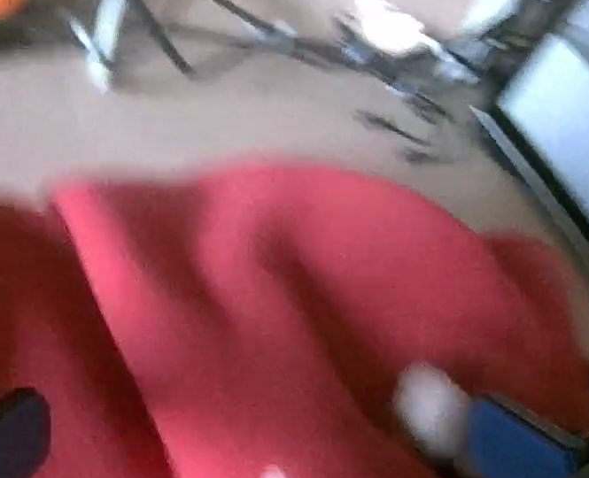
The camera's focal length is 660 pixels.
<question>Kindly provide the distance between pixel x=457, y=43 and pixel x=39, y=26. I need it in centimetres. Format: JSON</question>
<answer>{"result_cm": 35.4}</answer>
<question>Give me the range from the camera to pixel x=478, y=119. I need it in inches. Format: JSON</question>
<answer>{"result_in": 22.4}</answer>
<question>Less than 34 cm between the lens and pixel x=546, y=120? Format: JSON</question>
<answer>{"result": false}</answer>
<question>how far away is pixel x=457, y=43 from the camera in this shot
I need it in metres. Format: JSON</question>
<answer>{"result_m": 0.559}</answer>
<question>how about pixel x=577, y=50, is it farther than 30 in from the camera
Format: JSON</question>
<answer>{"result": false}</answer>
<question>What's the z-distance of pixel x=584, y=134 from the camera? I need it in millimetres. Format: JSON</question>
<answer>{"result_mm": 492}</answer>
